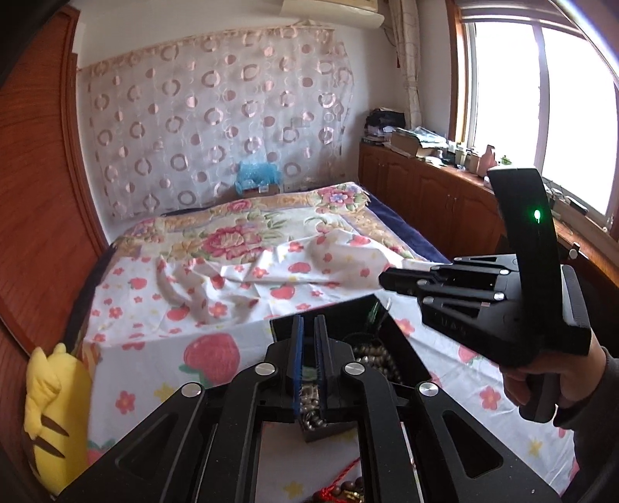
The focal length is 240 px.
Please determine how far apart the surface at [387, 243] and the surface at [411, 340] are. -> 75.1 centimeters
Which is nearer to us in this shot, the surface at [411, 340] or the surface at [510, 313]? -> the surface at [510, 313]
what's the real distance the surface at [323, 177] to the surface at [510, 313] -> 214.0 centimeters
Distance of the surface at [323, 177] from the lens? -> 207.6 centimeters
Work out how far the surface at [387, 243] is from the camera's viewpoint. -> 98.3 centimeters
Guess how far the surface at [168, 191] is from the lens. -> 167.5 centimeters
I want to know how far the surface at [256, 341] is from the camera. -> 29.0 centimeters
